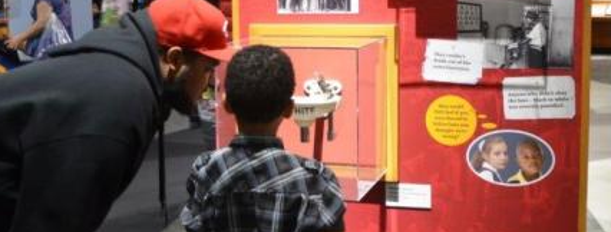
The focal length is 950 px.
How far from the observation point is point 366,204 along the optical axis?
3076 mm

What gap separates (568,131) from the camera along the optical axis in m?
2.88

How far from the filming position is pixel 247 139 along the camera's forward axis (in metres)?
2.03

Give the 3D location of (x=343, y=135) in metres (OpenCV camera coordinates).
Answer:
(0.11, 0.06, 2.81)

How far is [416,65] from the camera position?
9.53 ft

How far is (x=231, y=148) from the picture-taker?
2055mm

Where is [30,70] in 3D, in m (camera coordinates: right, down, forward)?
(-0.48, -0.08, 1.64)

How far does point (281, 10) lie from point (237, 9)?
0.52ft

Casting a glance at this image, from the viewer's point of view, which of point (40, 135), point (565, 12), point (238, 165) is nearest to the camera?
point (40, 135)

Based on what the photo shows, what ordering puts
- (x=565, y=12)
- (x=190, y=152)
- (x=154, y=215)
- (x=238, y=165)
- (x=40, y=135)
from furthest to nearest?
(x=190, y=152)
(x=154, y=215)
(x=565, y=12)
(x=238, y=165)
(x=40, y=135)

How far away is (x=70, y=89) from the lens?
1.55 m

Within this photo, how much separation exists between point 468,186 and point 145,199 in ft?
9.62

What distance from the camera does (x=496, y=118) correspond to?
2893 millimetres

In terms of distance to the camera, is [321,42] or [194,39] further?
[321,42]

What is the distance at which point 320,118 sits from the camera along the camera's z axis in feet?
9.09

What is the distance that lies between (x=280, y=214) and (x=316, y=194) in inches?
3.5

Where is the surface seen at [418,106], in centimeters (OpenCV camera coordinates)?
(35, -3, 294)

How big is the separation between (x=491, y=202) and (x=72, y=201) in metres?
1.74

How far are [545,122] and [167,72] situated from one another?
151 centimetres

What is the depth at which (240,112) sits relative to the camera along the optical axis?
6.64 ft

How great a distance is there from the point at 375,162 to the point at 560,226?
0.60 metres

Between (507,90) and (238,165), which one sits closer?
(238,165)

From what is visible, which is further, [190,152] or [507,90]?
[190,152]
